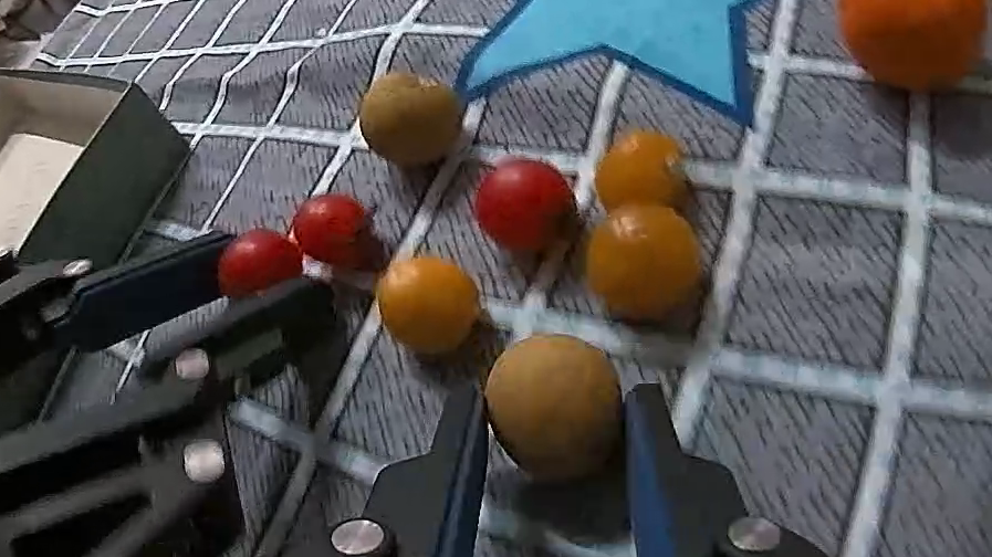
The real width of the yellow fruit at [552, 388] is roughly 2 cm.
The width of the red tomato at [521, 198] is 2 cm.
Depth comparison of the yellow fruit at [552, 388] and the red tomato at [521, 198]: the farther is the red tomato.
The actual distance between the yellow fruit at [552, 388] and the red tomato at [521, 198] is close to 5 cm.
